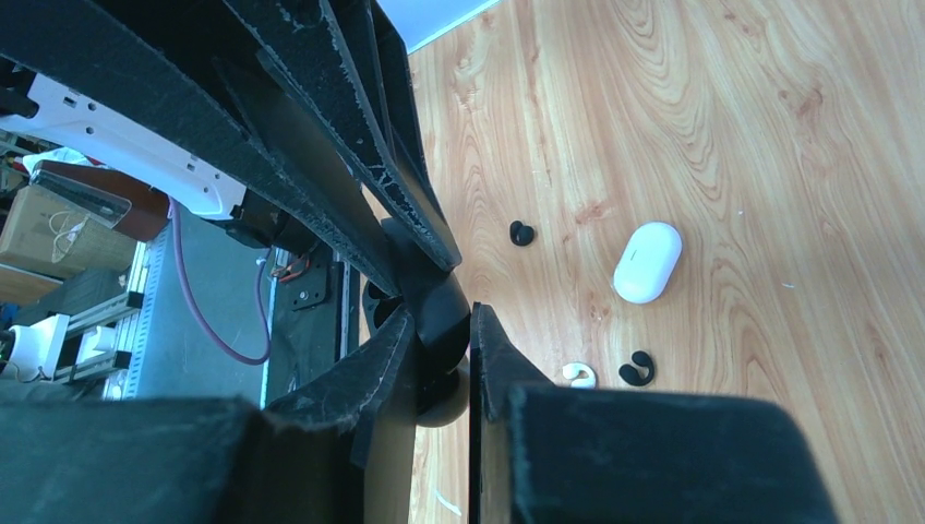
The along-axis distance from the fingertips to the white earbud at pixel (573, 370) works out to 9.5 centimeters.
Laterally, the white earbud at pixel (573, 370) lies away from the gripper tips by 10.1 centimeters right.
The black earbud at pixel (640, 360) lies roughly 26.2 centimeters from the fingertips.
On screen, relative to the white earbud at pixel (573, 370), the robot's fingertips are higher.
